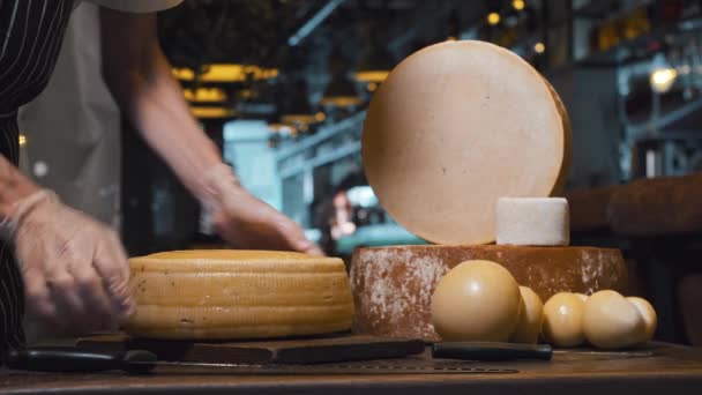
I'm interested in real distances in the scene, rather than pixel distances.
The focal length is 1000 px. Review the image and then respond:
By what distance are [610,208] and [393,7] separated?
1044 cm

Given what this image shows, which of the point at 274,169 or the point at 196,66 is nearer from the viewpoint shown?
the point at 196,66

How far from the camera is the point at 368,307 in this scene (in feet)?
4.49

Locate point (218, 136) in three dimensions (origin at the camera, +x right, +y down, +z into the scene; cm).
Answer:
(-59, -27, 444)

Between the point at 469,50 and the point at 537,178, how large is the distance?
21 cm

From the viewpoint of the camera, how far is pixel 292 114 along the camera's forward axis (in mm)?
10570

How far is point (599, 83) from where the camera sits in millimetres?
8109

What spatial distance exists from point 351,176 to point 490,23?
6.14 metres

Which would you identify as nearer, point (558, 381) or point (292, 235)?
point (558, 381)

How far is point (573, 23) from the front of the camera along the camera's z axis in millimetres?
7926

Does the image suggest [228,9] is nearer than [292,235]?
No

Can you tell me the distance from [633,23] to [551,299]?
234 inches

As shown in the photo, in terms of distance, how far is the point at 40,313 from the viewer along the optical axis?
0.84 meters

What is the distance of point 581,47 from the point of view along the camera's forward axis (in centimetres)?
802

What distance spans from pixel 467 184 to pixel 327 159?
1873 centimetres

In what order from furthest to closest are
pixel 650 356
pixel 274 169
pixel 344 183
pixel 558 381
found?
pixel 274 169
pixel 344 183
pixel 650 356
pixel 558 381

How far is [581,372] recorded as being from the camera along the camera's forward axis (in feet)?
2.74

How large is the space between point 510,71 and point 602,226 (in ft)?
5.76

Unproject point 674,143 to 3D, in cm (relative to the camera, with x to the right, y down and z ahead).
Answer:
(218, -36, 671)

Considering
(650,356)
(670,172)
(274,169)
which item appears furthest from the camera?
(274,169)

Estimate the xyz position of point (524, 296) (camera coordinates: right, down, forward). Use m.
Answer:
(0.21, 0.12, 1.18)

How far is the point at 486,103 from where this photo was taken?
1415mm

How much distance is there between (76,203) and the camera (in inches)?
112
